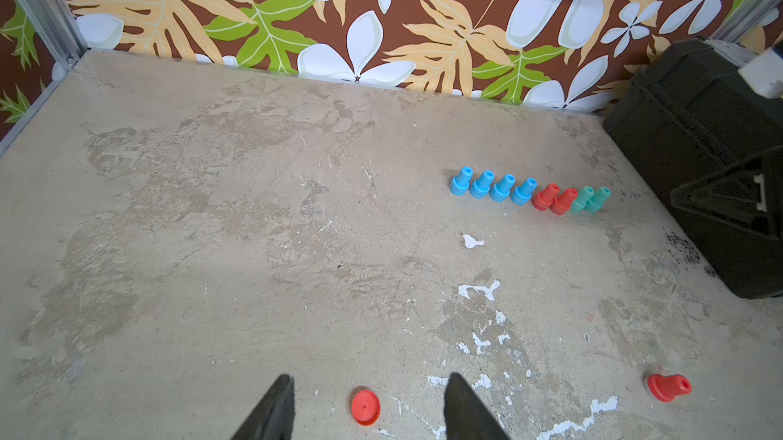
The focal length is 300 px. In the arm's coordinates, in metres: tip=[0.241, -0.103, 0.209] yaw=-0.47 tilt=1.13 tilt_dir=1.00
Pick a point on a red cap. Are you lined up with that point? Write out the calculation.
Red cap: pixel (366, 408)
Spot straight below the gripper: (324, 435)
Gap right in the picture ≈ 0.035 m
Gap up in the picture ≈ 0.019 m
Picture right, in the arm's axes = (cos(yaw), sin(yaw)) = (cos(-0.47), sin(-0.47)) = (0.892, -0.453)
Picture up, in the arm's axes = (-sin(yaw), cos(yaw)) = (0.453, 0.892)
Move = gap right · picture right + gap up · picture up = 0.035 · (0.892, -0.453) + 0.019 · (0.453, 0.892) = (0.040, 0.001) m
New position = tip + move = (0.241, -0.103) + (0.040, 0.001) = (0.281, -0.102) m
Length of the move = √(0.040² + 0.001²) = 0.040 m
Lined up (within 0.02 m)? 0.040 ≥ 0.02, so no
